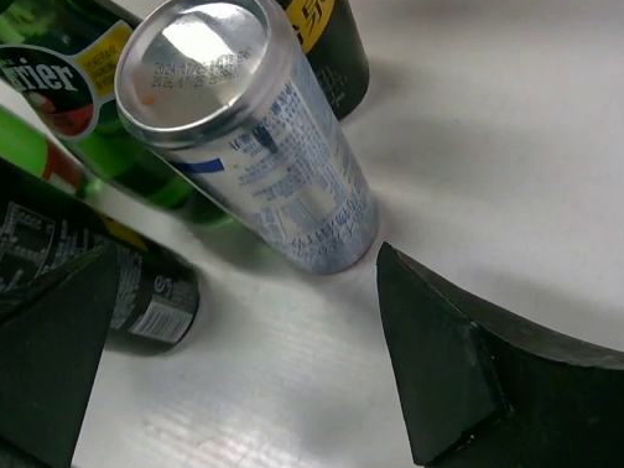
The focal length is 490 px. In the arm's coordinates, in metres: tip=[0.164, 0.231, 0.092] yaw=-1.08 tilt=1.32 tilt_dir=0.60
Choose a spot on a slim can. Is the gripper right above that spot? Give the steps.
Slim can: pixel (253, 129)
Spot straight below the gripper: (329, 312)
Gap right in the image: about 0.018 m (measured parallel to the ground, though from here the point appears left of the landing spot)
Gap up in the image: about 0.023 m
Image right, in the arm's axes = (cos(yaw), sin(yaw)) = (cos(-1.08), sin(-1.08)) = (0.471, -0.882)
Image up, in the arm's axes = (-sin(yaw), cos(yaw)) = (0.882, 0.471)
Move = gap right * image right + gap up * image up = 0.018 * (0.471, -0.882) + 0.023 * (0.882, 0.471) = (0.029, -0.005) m
New position = tip + move = (0.164, 0.231) + (0.029, -0.005) = (0.193, 0.226) m
Distance to move = sqrt(0.029^2 + (-0.005)^2) = 0.029 m
Lined up (within 0.02 m)? 0.029 >= 0.02, so no
